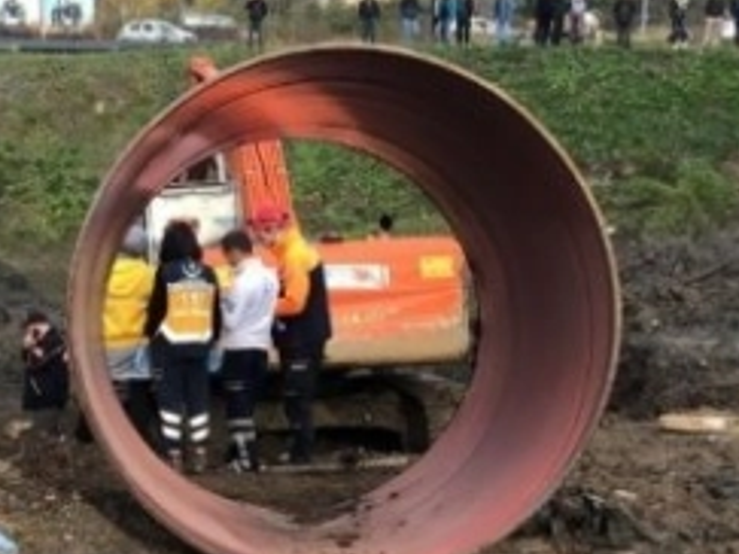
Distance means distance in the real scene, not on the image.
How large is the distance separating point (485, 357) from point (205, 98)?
230cm

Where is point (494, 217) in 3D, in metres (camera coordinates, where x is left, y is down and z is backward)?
(-0.61, -0.29, -8.14)

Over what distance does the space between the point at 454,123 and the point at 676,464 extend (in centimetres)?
289

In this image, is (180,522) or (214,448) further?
(214,448)

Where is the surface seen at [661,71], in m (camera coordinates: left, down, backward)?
(-4.70, -3.34, -27.48)

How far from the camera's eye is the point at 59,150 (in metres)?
24.2

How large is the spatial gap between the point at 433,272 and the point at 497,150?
2.80 metres

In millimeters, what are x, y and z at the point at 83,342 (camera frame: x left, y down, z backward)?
(1227, 277, -6751)

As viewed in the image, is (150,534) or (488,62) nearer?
(150,534)

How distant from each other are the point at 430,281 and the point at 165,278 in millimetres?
2592

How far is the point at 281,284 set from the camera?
9.14 metres

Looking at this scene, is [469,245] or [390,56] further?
[469,245]

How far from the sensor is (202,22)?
5735 cm

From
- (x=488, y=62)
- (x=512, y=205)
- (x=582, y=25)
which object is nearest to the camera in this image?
(x=512, y=205)

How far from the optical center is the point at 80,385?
6.75 metres

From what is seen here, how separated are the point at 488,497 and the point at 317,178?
55.6ft

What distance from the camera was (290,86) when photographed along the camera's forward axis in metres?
7.29

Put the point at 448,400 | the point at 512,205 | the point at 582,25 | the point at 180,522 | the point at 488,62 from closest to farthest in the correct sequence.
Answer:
the point at 180,522 → the point at 512,205 → the point at 448,400 → the point at 488,62 → the point at 582,25

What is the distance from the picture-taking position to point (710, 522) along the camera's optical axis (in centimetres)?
815

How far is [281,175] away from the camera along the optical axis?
12.0m

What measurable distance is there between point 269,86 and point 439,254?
11.7 feet

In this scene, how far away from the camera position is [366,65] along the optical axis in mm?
7158

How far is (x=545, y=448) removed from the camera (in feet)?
23.6
